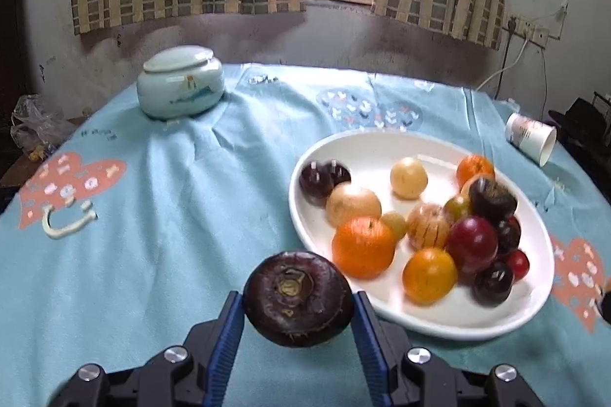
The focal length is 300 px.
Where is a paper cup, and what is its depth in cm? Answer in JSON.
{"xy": [535, 138], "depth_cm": 35.9}
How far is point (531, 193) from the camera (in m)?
0.316
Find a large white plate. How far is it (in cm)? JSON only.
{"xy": [368, 153], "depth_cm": 31.9}
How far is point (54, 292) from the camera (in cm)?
18.3
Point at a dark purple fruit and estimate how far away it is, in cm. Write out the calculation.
Pixel: (297, 298)
Opposite edges: (243, 299), (351, 299)
Span in pixels = 351 − 243 = 108 px
True span ≈ 4.2 cm
Depth = focal length × true span ÷ span in pixels = 300 × 4.2 ÷ 108 = 11.7 cm
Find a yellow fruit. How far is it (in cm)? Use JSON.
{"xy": [406, 176], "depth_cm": 26.9}
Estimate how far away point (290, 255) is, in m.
0.122
